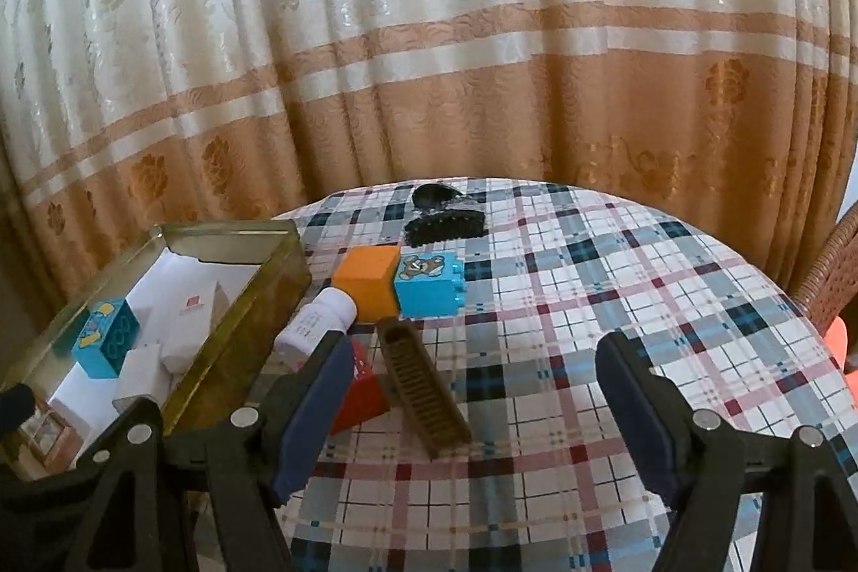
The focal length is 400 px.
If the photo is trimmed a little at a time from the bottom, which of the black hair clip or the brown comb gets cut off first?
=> The brown comb
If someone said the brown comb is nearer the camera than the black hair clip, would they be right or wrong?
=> Right
